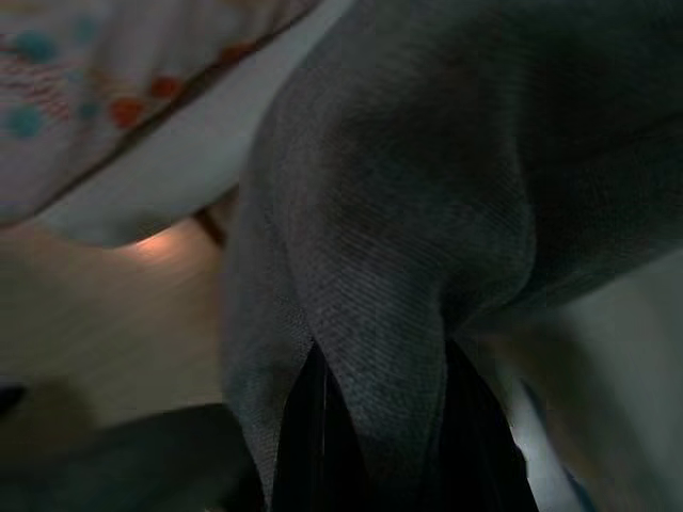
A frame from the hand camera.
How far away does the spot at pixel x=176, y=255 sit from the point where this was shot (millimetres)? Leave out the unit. 891
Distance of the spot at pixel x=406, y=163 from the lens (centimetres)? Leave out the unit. 6.5
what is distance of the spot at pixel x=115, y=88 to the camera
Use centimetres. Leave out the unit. 36.6
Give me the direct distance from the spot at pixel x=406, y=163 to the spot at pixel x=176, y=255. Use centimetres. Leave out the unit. 89.7
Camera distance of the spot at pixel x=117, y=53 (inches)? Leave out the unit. 13.7
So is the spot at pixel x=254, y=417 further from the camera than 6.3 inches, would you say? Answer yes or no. no
